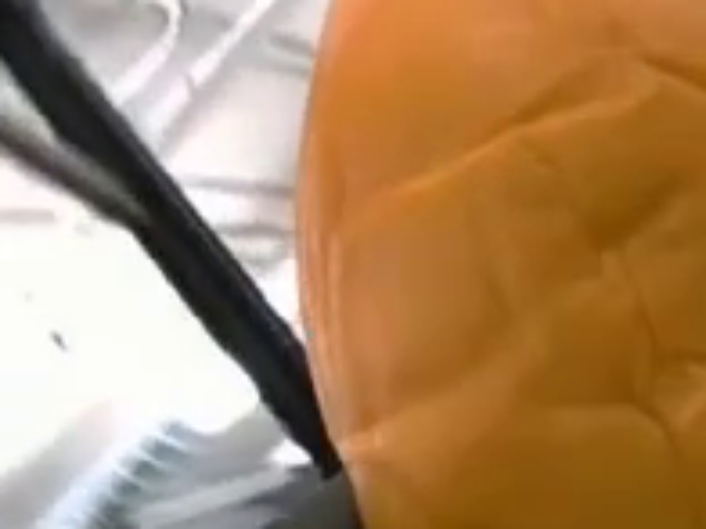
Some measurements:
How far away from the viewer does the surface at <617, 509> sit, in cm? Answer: 7.9 cm.
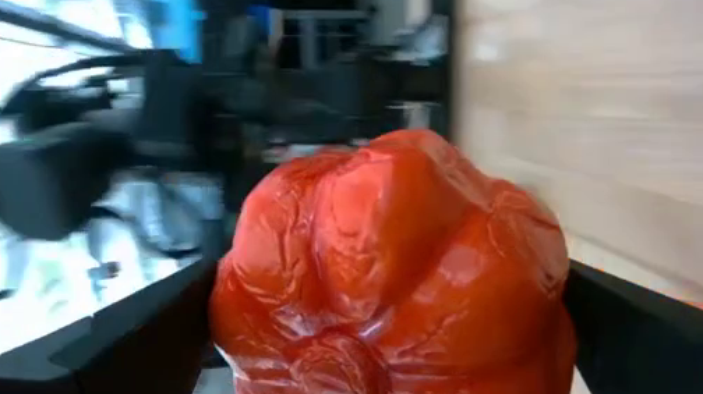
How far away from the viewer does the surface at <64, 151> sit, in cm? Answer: 25.3 cm.
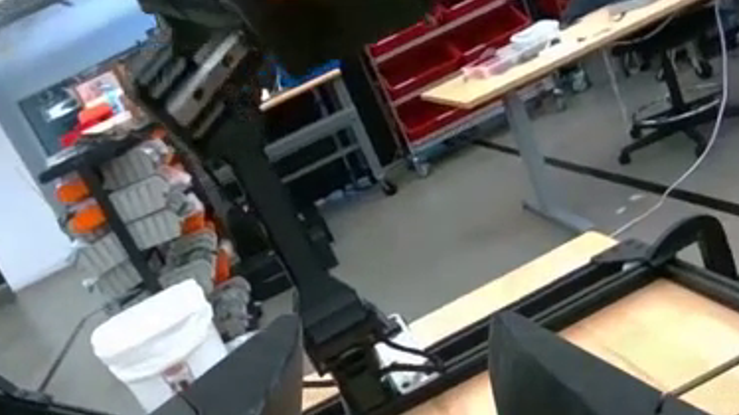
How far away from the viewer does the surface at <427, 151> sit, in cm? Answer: 477.1 cm.
